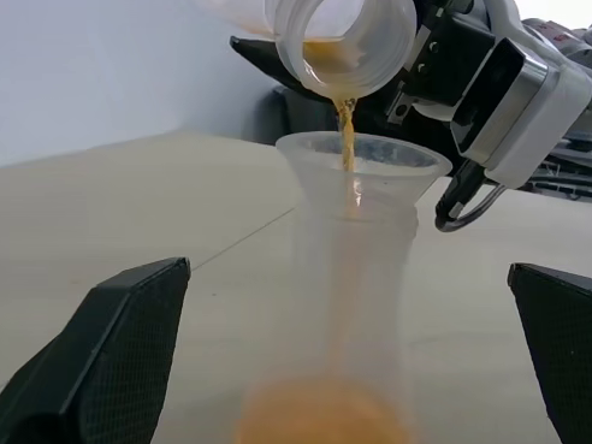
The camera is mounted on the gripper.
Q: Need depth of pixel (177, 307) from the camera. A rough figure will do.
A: ~10 cm
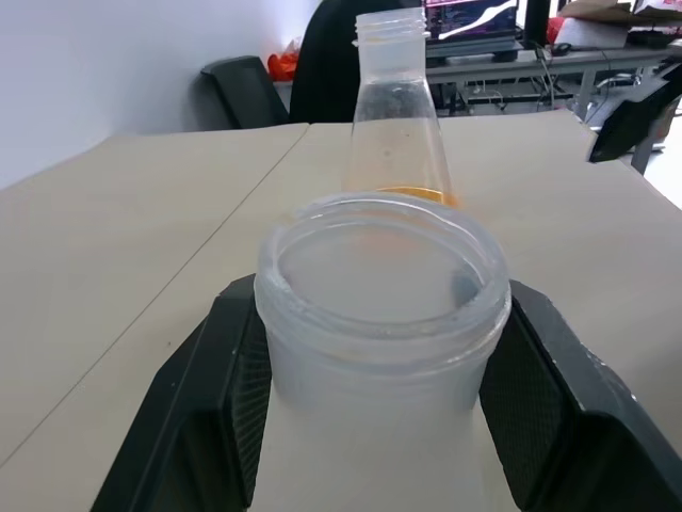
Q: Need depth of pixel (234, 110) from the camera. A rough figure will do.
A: ~93 cm
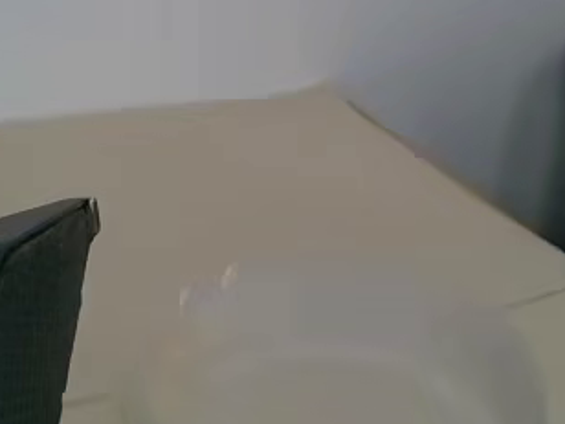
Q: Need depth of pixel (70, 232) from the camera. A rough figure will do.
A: ~9 cm
